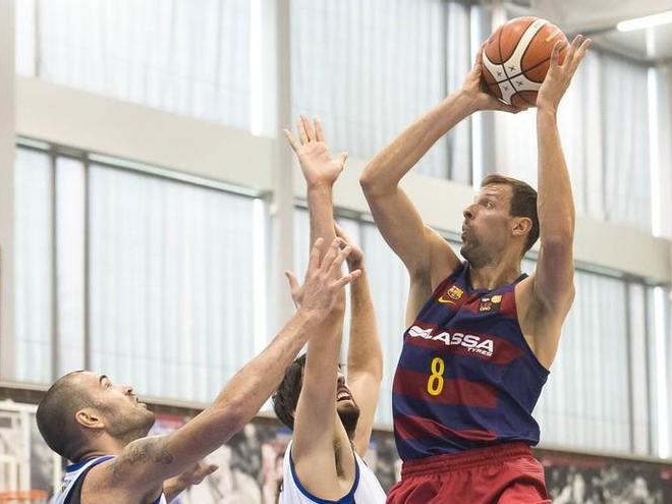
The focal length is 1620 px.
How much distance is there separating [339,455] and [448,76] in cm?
1301

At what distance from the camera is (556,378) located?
19489 millimetres

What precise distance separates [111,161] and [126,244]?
788 mm

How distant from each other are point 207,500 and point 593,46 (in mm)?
9120

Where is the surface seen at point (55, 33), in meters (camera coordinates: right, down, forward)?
(-2.54, -1.98, 14.65)

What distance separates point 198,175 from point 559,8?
5.90 meters

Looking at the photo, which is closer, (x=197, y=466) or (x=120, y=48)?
(x=197, y=466)

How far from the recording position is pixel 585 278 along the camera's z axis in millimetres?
20115

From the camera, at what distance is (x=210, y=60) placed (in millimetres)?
16045

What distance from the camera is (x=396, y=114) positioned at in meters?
17.9

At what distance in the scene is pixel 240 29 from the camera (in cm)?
1651

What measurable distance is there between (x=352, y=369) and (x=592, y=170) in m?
13.8

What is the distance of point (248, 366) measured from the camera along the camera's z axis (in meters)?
5.48

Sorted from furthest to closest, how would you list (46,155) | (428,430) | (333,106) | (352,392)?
(333,106) → (46,155) → (352,392) → (428,430)

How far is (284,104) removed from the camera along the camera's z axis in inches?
648

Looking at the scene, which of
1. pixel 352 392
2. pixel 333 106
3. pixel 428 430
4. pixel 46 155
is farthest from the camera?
pixel 333 106

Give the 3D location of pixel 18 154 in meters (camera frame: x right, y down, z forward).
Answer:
(-2.78, -0.86, 14.19)

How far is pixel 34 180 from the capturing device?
14.3 meters

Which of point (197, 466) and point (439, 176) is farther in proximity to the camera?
point (439, 176)

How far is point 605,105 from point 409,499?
1557cm

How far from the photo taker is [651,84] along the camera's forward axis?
21836 mm

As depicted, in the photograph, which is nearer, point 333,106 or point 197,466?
point 197,466

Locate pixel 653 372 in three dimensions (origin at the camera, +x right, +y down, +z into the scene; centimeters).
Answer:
(413, 157, 2109)
